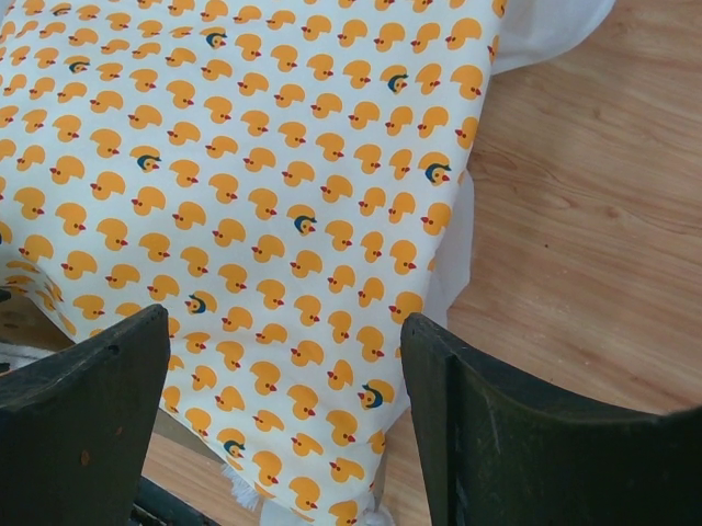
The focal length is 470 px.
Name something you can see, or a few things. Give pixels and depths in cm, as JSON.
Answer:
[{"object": "cushion", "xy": [248, 185], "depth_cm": 24.3}]

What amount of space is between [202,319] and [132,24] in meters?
0.184

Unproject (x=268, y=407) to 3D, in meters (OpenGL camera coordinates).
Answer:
(-0.041, -0.071, -0.228)

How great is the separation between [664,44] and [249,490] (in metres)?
0.459

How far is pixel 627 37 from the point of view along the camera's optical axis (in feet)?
1.349

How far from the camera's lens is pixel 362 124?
254mm

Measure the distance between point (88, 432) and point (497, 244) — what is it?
356 millimetres

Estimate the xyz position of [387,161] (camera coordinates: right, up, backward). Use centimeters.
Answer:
(1.8, 5.2, -24.4)

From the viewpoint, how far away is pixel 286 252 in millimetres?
247

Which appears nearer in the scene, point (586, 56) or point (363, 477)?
point (363, 477)

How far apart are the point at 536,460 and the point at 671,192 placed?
15.95 inches

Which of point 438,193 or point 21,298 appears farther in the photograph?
point 21,298

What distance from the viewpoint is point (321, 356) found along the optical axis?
0.781ft

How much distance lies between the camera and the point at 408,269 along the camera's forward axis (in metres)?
0.219

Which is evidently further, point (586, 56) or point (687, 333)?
point (586, 56)

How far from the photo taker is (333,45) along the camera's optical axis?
0.261 m

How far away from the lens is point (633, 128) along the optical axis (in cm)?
40.1

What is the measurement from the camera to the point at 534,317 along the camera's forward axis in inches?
15.28
